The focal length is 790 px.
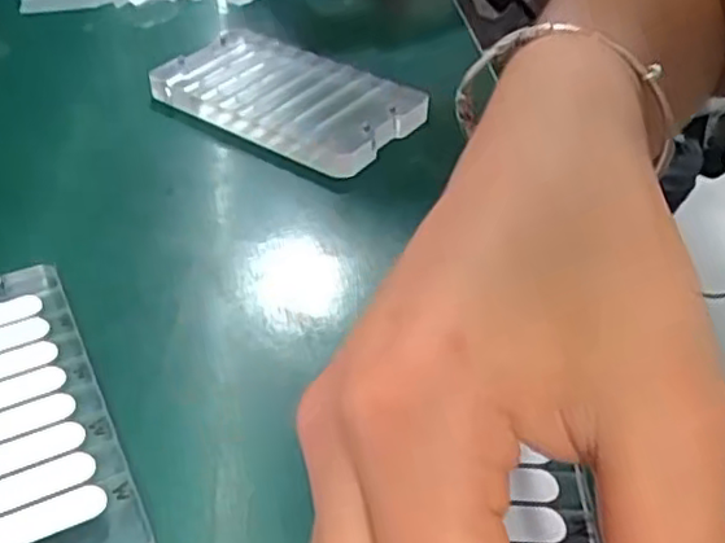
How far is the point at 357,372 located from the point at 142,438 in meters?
0.124

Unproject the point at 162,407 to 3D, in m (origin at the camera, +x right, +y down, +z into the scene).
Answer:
(-0.062, 0.042, 0.240)

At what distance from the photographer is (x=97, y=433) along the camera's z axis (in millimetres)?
222

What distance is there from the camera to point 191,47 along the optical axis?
1.497ft

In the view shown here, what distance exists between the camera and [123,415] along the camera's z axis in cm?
23.2

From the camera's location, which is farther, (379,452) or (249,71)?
(249,71)

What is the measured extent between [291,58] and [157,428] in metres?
0.224

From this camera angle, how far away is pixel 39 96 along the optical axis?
1.302 ft

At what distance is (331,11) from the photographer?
47.9cm

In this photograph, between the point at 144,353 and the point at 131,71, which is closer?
the point at 144,353

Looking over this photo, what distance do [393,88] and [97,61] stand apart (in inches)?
6.58

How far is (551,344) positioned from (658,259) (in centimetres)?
2.5

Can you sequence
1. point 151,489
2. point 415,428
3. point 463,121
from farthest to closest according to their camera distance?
point 463,121, point 151,489, point 415,428

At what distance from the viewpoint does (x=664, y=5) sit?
0.906 ft

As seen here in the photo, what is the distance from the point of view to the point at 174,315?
276 mm

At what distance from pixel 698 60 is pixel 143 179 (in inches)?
8.83

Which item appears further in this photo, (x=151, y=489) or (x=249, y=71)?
(x=249, y=71)

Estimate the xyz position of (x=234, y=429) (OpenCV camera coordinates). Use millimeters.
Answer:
(-39, 49, 240)

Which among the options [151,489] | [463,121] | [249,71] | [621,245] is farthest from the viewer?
[249,71]

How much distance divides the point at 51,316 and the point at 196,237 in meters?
0.071

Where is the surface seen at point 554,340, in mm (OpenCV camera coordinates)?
(31, 11, 130)

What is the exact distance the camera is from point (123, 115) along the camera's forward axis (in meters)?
0.391

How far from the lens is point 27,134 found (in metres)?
0.373
